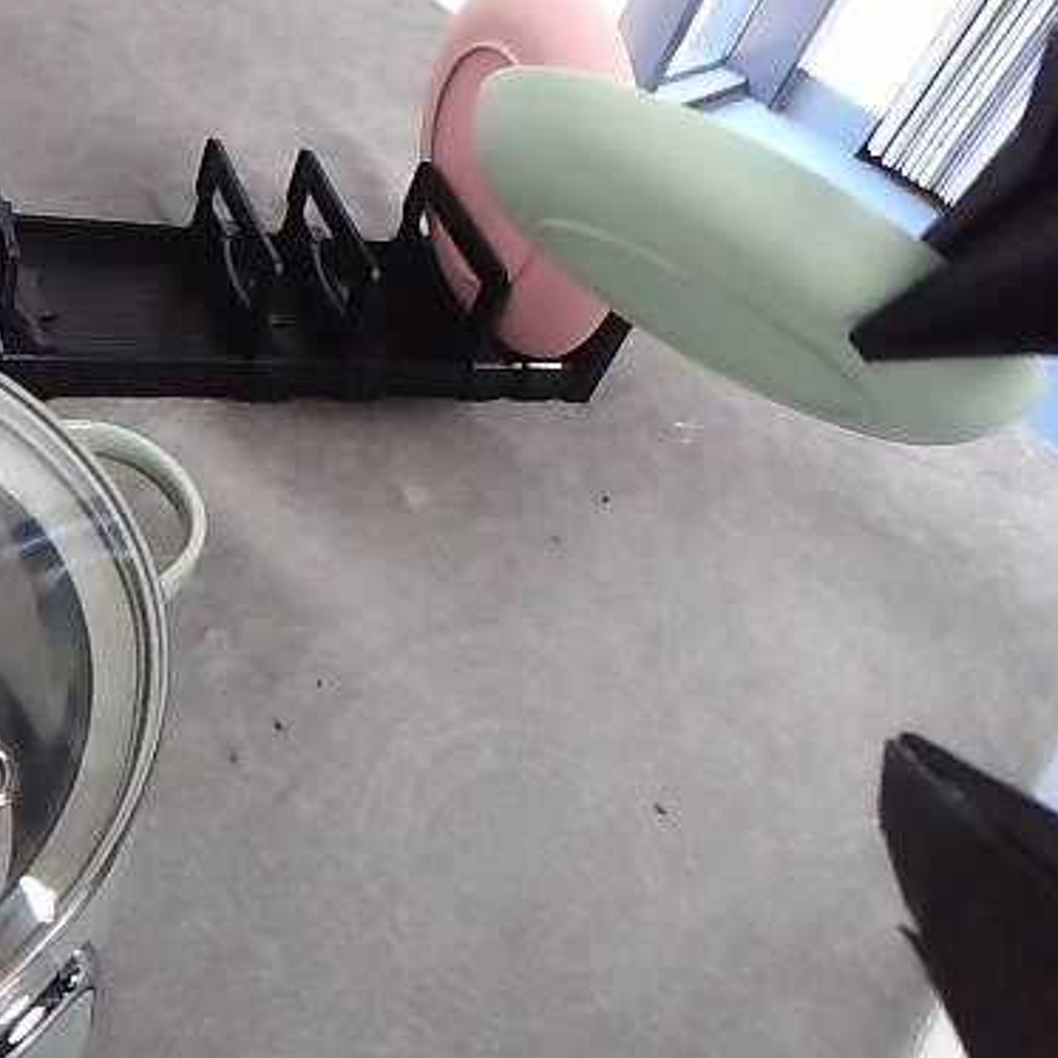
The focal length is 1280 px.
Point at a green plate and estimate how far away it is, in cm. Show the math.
Pixel: (721, 248)
Edge pixels: (478, 119), (1024, 410)
Size in the image = sqrt((1024 - 478)^2 + (410 - 119)^2) = 619 px
Physical size ≈ 17.0 cm
Distance from the camera = focal length * physical size / size in the image = 1280 * 17.0 / 619 = 35.2 cm
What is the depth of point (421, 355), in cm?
69.4
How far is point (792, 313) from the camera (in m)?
0.337
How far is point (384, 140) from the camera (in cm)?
88.5
